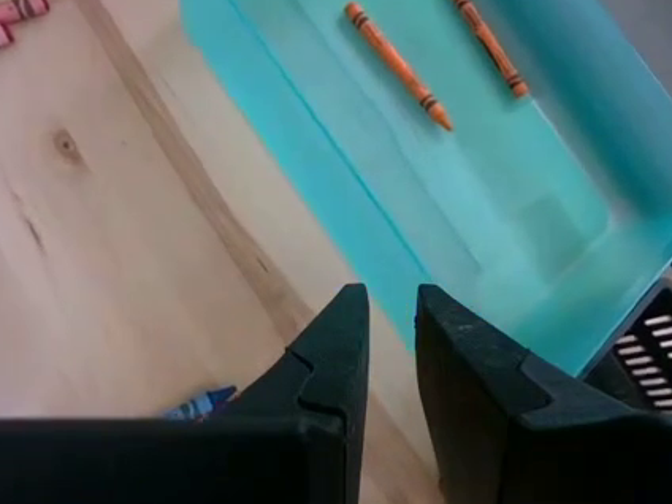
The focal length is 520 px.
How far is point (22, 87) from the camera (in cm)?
22.4
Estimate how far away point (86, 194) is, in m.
0.221
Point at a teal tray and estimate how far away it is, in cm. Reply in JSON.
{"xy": [536, 211], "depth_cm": 30.2}
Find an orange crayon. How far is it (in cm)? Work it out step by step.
Pixel: (384, 48)
Opposite edges: (348, 5), (451, 129)
Apparent size = √((451 − 348)² + (129 − 5)²) = 161 px
Real size ≈ 9.1 cm
Distance = focal length × real size ÷ apparent size = 520 × 9.1 ÷ 161 = 29.4 cm
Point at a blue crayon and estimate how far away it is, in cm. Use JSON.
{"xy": [198, 404], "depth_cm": 20.8}
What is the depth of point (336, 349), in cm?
7.5
